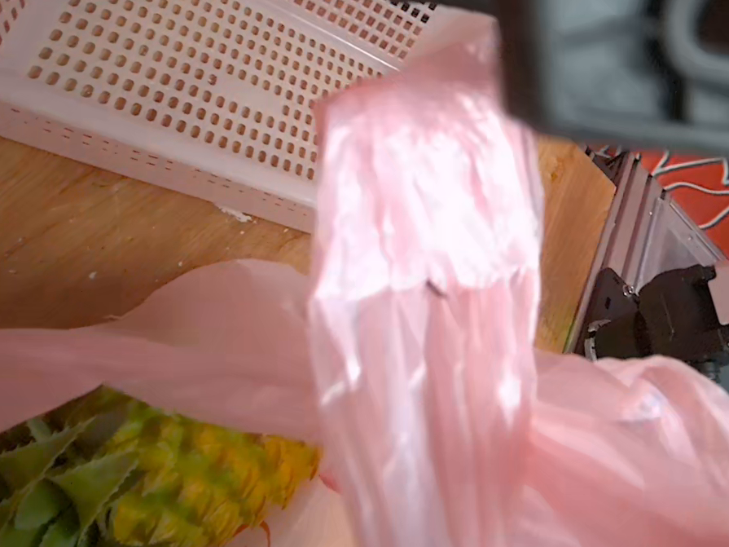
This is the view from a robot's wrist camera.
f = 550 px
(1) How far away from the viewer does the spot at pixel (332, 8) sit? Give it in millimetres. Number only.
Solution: 485
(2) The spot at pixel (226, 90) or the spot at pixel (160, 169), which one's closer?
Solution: spot at pixel (160, 169)
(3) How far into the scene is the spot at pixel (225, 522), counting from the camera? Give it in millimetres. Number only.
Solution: 285
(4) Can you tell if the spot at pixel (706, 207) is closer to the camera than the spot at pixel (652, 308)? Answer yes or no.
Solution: no
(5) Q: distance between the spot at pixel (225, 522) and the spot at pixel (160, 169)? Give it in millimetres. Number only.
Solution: 193
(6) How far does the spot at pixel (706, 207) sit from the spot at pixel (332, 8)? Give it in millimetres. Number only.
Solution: 565
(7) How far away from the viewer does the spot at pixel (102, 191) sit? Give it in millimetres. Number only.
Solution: 378
